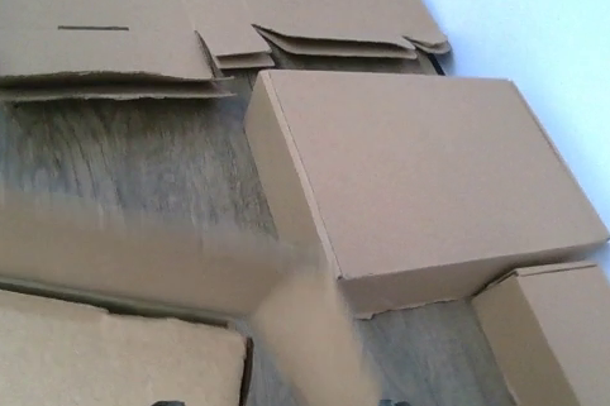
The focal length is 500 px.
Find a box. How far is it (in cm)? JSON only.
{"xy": [429, 184], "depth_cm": 37.2}
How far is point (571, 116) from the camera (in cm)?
44.7
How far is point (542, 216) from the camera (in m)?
0.391
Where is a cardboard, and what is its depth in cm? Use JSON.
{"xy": [597, 404], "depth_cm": 33.0}
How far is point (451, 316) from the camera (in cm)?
39.5
